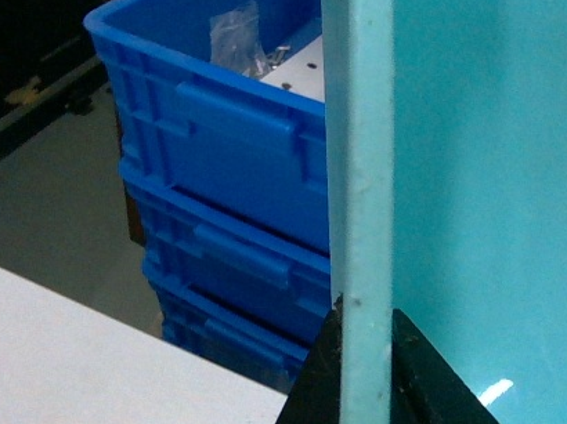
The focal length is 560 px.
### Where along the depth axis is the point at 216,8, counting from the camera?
~0.600 metres.

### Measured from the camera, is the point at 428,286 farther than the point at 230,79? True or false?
False.

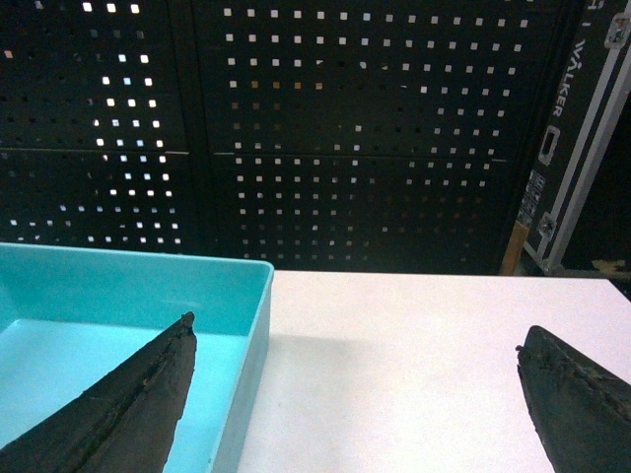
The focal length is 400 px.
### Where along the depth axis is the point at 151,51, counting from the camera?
~0.655 metres.

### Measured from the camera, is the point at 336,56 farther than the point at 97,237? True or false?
False.

